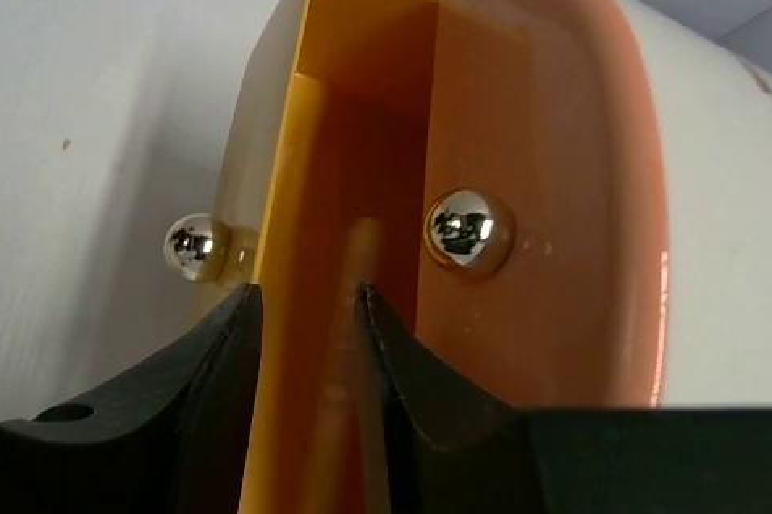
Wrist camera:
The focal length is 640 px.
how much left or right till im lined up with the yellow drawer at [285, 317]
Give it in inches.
0.5 inches to the left
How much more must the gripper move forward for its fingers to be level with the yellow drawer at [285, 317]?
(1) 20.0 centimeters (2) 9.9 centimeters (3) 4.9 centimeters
3
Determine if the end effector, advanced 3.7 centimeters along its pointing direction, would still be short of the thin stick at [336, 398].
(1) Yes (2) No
2
